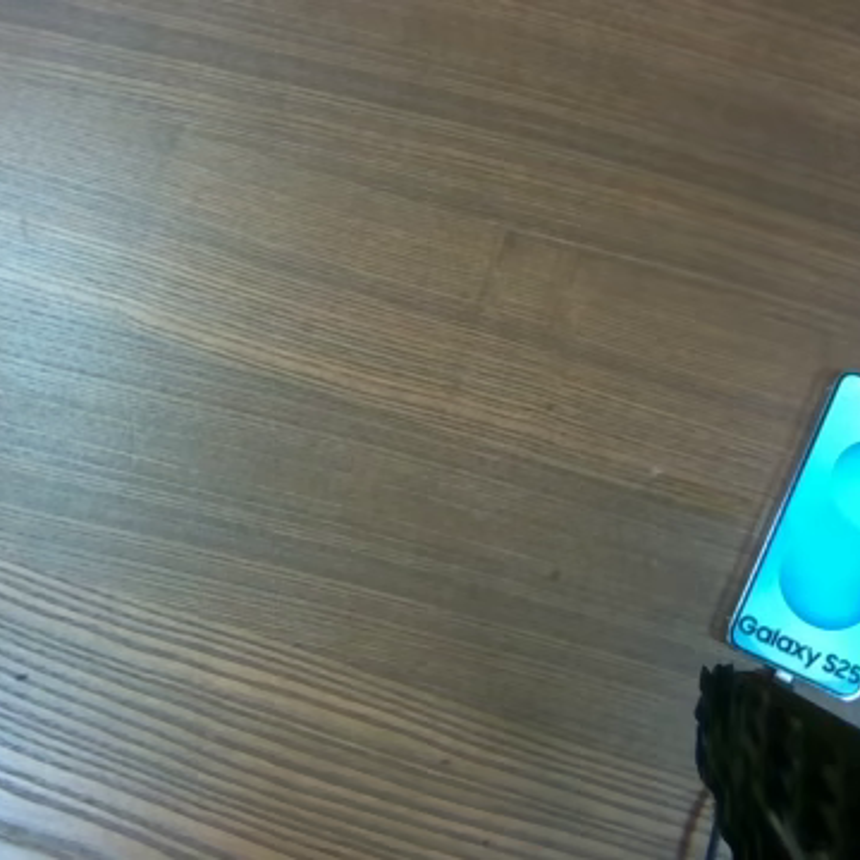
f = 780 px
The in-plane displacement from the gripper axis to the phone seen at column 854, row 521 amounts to 9.6 inches right and 5.1 inches down.
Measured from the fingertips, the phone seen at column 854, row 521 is 14.5 inches away.
